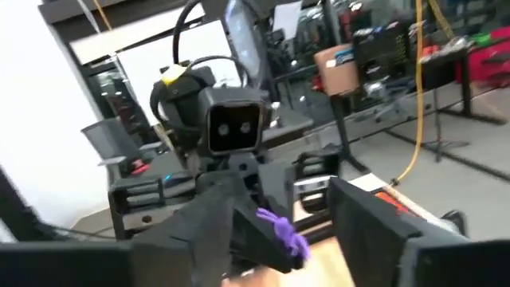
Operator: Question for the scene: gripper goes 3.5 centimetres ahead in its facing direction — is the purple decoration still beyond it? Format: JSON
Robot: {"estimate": false}
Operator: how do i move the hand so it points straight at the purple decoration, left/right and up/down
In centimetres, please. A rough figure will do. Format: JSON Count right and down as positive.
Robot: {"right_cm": 1, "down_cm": 4}
